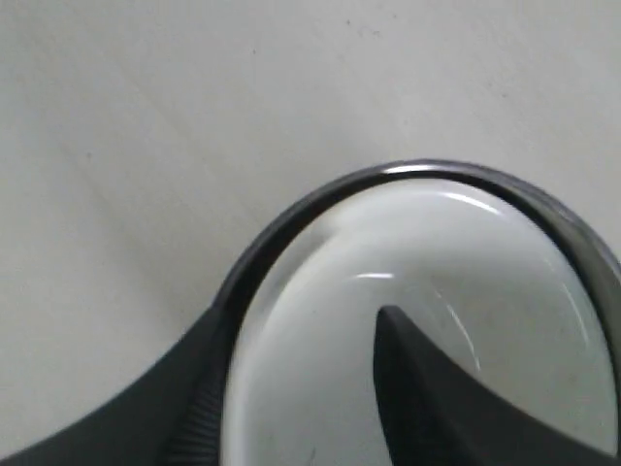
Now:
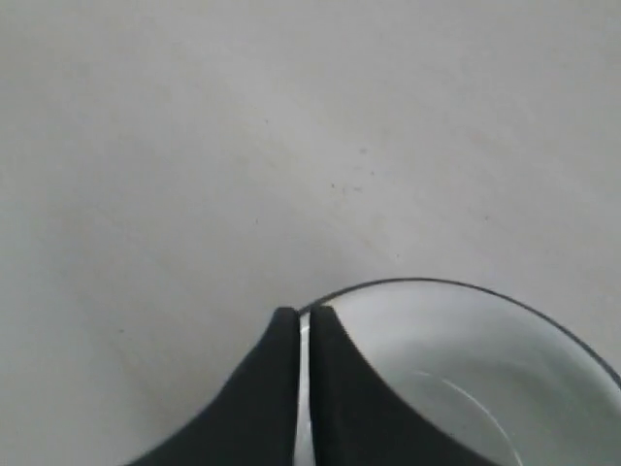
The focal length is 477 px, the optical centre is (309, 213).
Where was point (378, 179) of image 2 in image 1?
[400, 26]
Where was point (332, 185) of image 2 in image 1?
[347, 24]
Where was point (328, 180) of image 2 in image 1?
[343, 15]
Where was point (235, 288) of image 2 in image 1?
[224, 127]
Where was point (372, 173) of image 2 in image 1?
[394, 17]
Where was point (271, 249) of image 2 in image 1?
[269, 88]
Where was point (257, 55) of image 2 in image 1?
out of view
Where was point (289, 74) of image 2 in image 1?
out of view
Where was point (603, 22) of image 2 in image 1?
out of view
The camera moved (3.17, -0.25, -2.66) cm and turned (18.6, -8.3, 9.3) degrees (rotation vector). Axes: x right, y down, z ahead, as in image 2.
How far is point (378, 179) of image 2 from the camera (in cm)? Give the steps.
In image 1: (400, 26)
Lens distortion: small
Corrected for the turn = (400, 26) rotated by (-18.6, 8.3, -9.3) degrees = (446, 169)
Shift in x = 446 − 378 = 68 px
Pixels from centre = 446 − 309 = 137 px
Depth = (focal length × move right − pixels from centre × move ahead) ÷ shift = (477 × 3.17 − 137 × (-2.66)) ÷ 68 = (1512.09 − (-364.42)) ÷ 68 = 1876.51 ÷ 68 = 27.6 cm
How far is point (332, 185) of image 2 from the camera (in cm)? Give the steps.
In image 1: (347, 24)
Lens distortion: small
Corrected for the turn = (347, 24) rotated by (-18.6, 8.3, -9.3) degrees = (395, 177)
Shift in x = 395 − 332 = 63 px
Pixels from centre = 395 − 309 = 86 px
Depth = (focal length × move right − pixels from centre × move ahead) ÷ shift = (477 × 3.17 − 86 × (-2.66)) ÷ 63 = (1512.09 − (-228.76)) ÷ 63 = 1740.85 ÷ 63 = 27.6 cm
